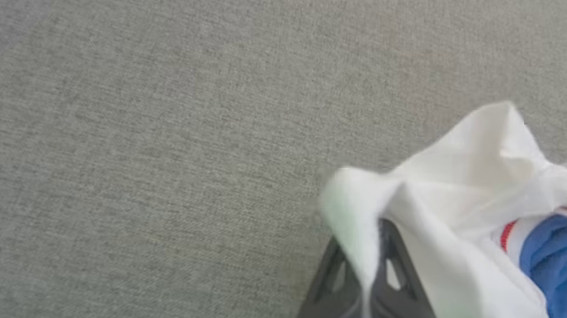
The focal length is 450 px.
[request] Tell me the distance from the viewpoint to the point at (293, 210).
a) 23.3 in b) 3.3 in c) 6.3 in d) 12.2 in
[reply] c)
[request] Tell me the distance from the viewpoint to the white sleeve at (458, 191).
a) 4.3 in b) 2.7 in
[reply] a)
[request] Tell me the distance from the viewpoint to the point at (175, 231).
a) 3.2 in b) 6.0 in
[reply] b)
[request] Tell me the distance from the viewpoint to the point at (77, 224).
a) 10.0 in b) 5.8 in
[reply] b)
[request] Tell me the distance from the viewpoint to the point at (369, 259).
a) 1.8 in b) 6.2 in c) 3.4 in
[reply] c)
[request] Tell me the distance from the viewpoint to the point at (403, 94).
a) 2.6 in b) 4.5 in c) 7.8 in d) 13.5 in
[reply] c)
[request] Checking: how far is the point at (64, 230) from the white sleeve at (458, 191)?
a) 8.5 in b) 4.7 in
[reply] b)
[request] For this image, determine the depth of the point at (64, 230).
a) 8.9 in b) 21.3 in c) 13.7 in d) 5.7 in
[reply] d)
